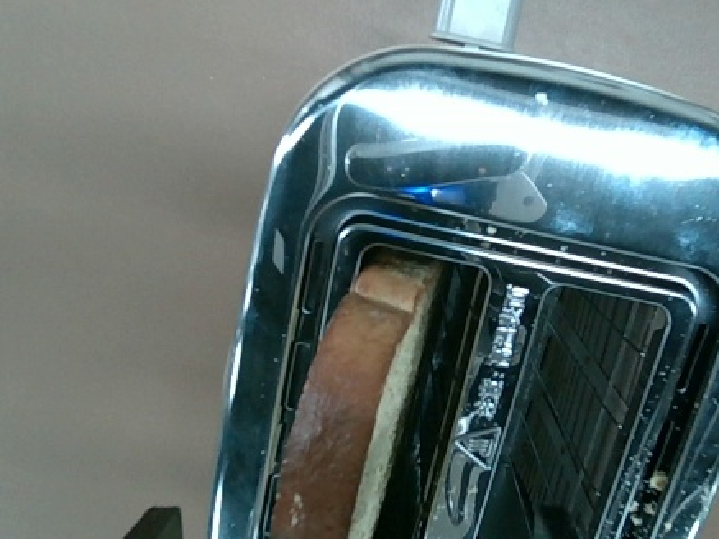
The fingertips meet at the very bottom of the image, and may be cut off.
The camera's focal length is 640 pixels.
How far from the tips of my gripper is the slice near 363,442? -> Around 35 mm to the slice near 363,442.
